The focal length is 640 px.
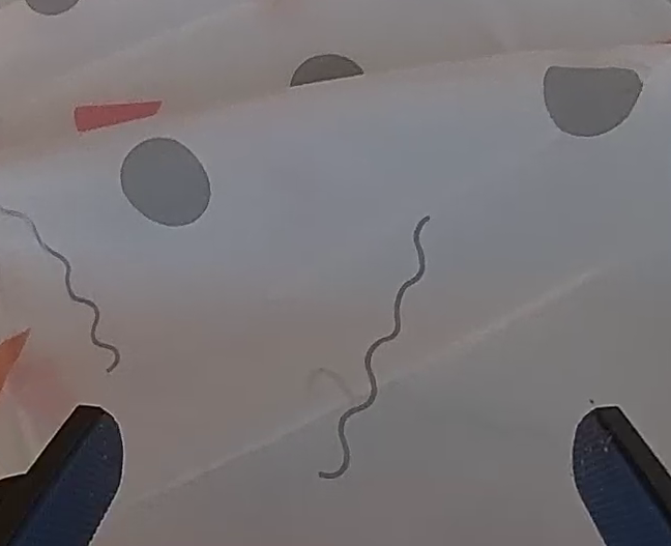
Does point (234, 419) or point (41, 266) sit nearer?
point (234, 419)

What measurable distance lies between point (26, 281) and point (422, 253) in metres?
0.15

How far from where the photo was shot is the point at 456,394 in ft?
0.61

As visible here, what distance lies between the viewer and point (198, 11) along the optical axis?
25.7cm

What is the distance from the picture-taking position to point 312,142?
0.19m

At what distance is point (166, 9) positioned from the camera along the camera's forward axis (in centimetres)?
25.4

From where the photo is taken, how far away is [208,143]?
193mm

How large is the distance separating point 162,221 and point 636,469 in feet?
0.55

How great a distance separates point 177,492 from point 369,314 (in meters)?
0.08

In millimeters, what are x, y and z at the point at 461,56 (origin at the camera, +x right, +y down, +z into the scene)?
(52, -89, 248)

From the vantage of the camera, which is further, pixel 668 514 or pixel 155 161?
pixel 155 161

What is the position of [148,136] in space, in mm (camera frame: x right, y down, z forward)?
(-60, -43, 196)

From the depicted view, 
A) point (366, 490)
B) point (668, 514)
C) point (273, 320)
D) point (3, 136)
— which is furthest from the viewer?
point (3, 136)

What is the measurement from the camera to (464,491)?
17.5 centimetres

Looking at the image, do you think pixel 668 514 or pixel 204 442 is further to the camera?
pixel 204 442

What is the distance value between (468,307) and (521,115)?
61 millimetres

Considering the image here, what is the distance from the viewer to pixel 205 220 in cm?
20.4

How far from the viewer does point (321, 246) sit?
203 millimetres

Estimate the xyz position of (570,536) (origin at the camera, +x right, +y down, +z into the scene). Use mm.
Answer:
(67, 77, 165)

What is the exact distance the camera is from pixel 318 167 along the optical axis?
19.3 centimetres

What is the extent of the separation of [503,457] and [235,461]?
7.9 cm

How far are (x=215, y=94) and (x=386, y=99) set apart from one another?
9.3 cm

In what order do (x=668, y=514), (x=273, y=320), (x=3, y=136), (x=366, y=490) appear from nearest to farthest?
(x=668, y=514)
(x=366, y=490)
(x=273, y=320)
(x=3, y=136)
